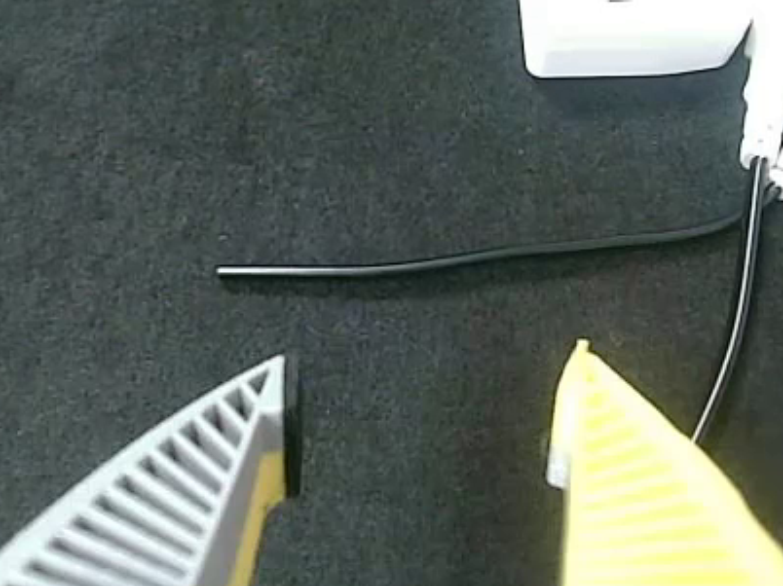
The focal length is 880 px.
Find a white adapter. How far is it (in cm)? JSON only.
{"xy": [643, 2], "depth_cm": 20.0}
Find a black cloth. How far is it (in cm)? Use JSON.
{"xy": [94, 37], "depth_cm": 23.2}
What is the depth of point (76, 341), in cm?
19.7
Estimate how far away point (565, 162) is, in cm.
20.6
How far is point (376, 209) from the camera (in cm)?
20.5
